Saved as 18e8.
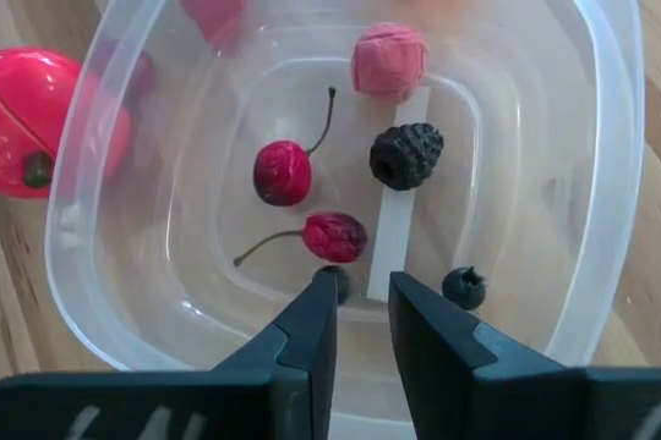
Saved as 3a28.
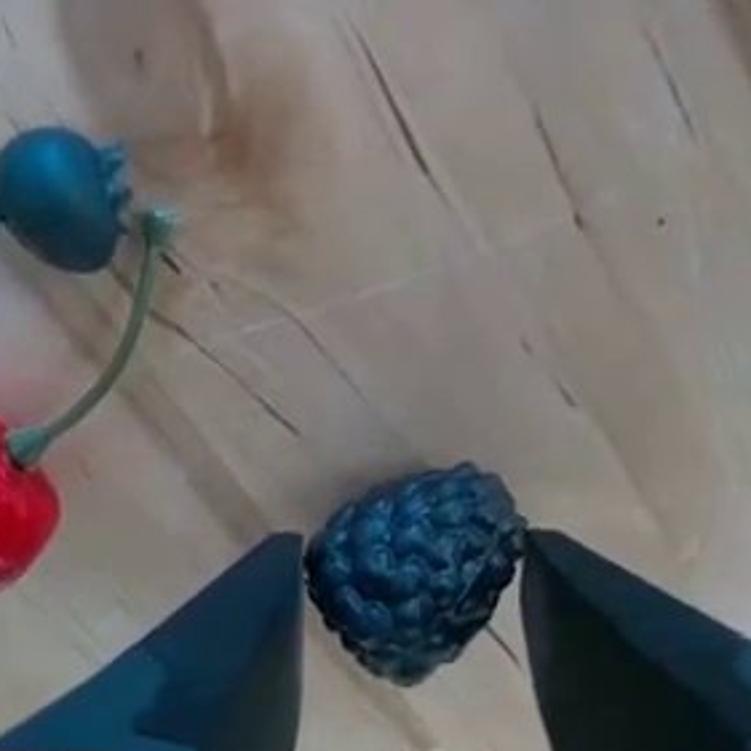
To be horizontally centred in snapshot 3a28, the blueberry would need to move right.
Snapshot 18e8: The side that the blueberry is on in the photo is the right.
